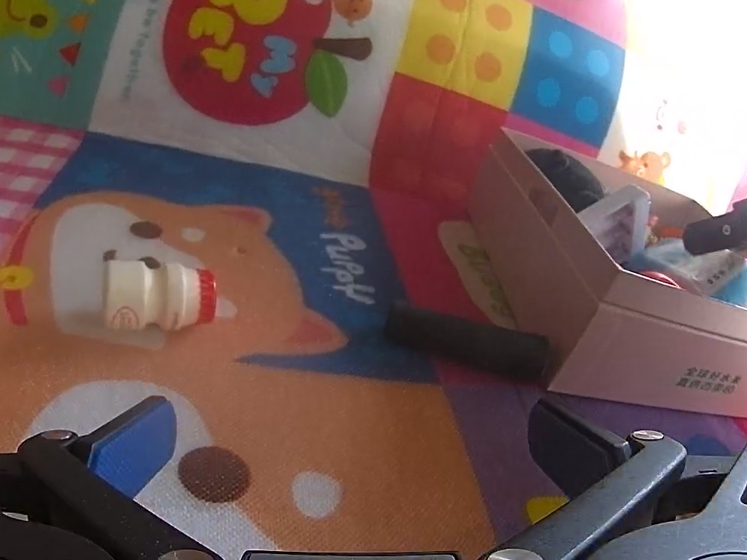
Operator: In the wrist camera image, does the cardboard box at (627, 338) need to be moved right or left to be at the small bottle?
Robot: Left.
Operator: Can you confirm whether the small bottle is narrower than 1.9 in?
Robot: Yes.
